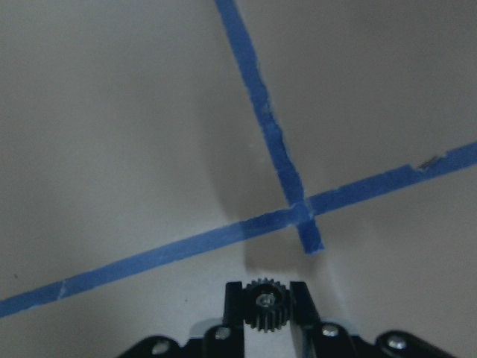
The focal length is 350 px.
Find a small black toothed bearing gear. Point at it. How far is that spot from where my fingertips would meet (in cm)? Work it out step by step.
Where the fingertips would meet: at (265, 303), depth: about 16.0 cm
Small black toothed bearing gear: at (267, 297), depth: about 15.2 cm
Ahead = object depth - fingertip depth = 15.2 - 16.0 = -0.8 cm
Right of the fingertips: about 0.0 cm
Down from the fingertips: about -0.5 cm
Total distance = sqrt(ahead^2 + right^2 + down^2) = sqrt((-0.8)^2 + 0.0^2 + (-0.5)^2) = 0.9 cm
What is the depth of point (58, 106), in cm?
18.2
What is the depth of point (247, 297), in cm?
15.3
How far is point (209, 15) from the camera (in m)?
0.165
